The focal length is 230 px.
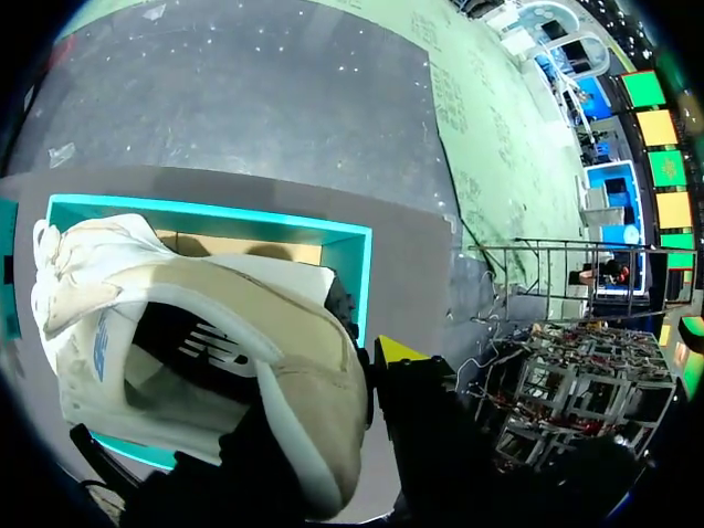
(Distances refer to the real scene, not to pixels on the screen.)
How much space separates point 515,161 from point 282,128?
7.954 feet

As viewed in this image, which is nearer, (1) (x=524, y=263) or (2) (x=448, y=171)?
(2) (x=448, y=171)

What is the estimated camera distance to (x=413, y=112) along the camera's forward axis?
1371 mm

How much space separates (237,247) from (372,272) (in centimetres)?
21.3

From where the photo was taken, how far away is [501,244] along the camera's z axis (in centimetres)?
178.5

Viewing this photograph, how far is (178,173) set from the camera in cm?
24.9

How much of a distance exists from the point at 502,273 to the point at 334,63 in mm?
2166

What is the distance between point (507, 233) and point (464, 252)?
717mm

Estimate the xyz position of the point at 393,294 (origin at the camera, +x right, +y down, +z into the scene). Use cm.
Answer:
(7.3, 5.3, 40.1)

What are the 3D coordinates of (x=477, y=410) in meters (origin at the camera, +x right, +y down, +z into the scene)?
(1.239, 1.482, 1.753)

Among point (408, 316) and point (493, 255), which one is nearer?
point (408, 316)

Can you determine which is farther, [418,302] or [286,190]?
[418,302]

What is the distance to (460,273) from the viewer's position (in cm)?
156.1

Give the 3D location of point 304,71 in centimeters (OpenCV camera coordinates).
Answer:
(-29.9, -116.6, 104.8)

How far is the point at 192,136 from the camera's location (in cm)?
84.2

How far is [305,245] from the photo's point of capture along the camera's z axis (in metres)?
0.327

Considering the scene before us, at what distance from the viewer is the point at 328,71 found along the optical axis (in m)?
1.109

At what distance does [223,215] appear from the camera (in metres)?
0.165

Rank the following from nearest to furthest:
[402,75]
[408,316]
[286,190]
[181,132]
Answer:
[286,190], [408,316], [181,132], [402,75]

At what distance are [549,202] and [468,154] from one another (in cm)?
211.8

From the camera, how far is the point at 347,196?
14.10 inches

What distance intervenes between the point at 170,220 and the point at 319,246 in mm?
207

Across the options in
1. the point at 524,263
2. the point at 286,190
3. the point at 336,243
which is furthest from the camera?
the point at 524,263
